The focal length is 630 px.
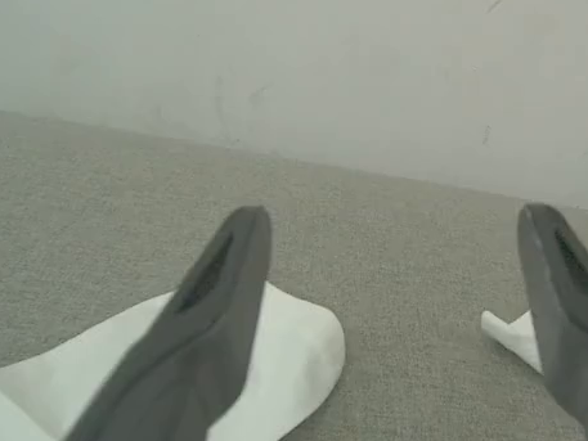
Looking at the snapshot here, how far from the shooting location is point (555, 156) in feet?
2.050

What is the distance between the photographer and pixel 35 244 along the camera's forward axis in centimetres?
35.2

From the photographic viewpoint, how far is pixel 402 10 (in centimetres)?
55.9

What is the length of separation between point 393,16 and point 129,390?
538 mm

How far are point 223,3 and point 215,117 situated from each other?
116 millimetres

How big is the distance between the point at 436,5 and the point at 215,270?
518 mm

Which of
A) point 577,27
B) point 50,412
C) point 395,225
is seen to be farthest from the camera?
point 577,27

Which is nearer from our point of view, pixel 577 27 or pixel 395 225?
pixel 395 225

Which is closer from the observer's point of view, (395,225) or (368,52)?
(395,225)

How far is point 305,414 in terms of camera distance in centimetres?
26.1

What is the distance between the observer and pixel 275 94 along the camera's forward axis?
62.1cm

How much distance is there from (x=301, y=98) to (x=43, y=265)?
0.338m

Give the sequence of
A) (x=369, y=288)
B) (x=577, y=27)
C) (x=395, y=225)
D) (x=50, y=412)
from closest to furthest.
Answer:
1. (x=50, y=412)
2. (x=369, y=288)
3. (x=395, y=225)
4. (x=577, y=27)

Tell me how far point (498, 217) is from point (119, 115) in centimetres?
39.3

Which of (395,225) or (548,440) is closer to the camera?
(548,440)

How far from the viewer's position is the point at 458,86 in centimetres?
59.4

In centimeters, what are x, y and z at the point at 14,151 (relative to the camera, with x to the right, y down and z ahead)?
(-17.6, -4.6, 44.1)

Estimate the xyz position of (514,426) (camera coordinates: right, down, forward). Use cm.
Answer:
(9.2, 8.7, 26.9)

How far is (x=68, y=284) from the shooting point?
1.075 feet

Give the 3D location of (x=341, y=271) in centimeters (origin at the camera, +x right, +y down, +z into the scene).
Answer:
(2.6, 2.8, 35.4)

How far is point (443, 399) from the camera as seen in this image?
280mm

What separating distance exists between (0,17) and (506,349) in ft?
1.755

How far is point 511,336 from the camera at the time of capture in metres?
0.302
